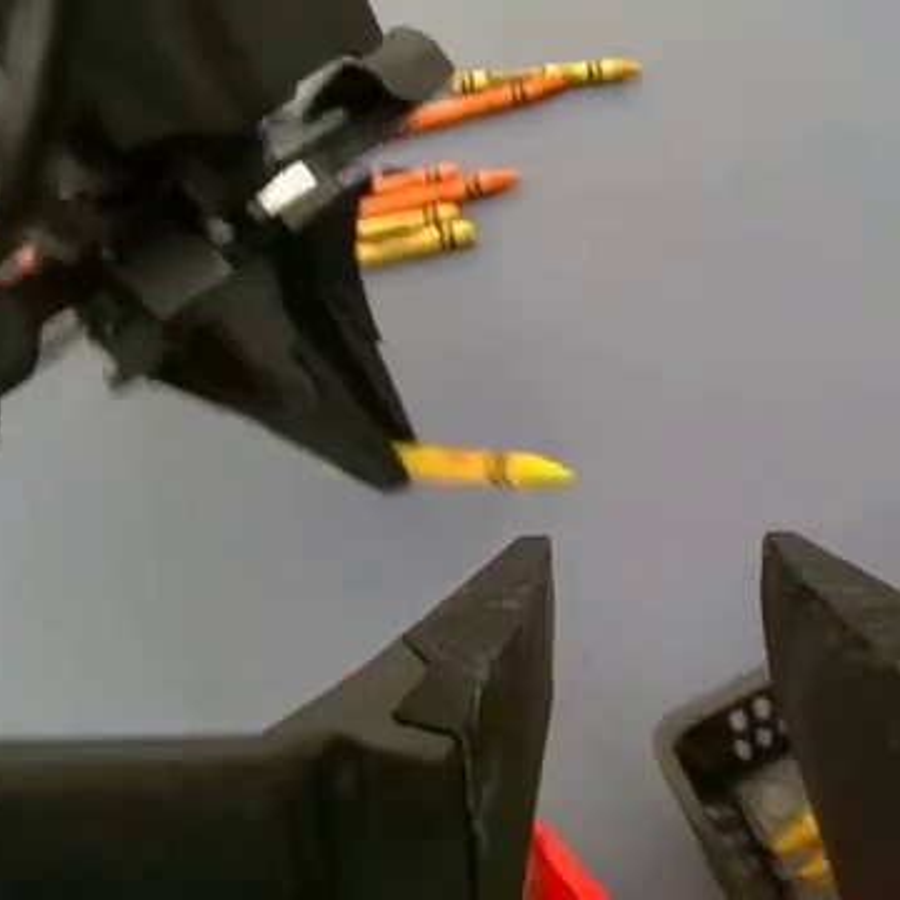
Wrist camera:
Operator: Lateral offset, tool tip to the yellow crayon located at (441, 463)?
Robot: For the fingers to line up with the yellow crayon located at (441, 463), the hand should shift 5.0 cm left.
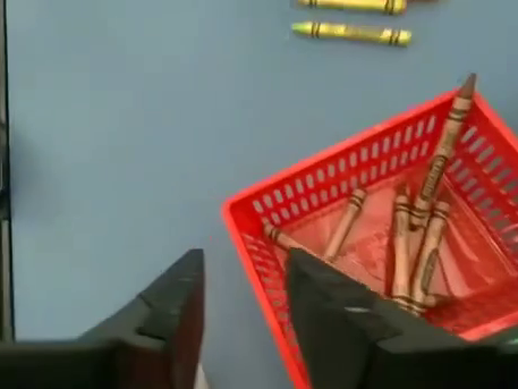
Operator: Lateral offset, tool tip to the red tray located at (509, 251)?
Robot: For the fingers to line up with the red tray located at (509, 251), the hand should shift 15.9 cm right.
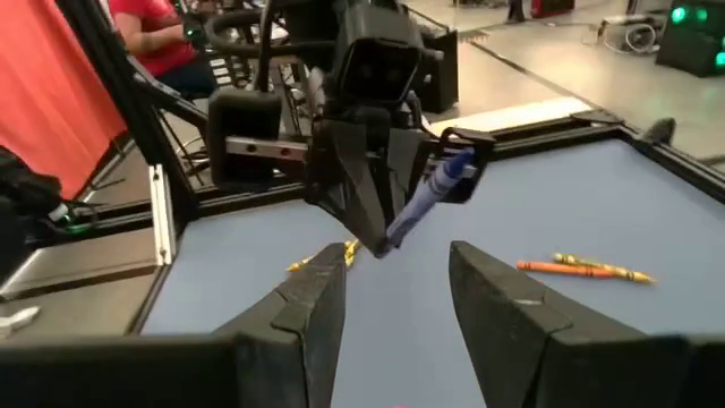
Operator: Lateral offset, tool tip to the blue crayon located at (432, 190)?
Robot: For the fingers to line up with the blue crayon located at (432, 190), the hand should shift 1.8 cm right.
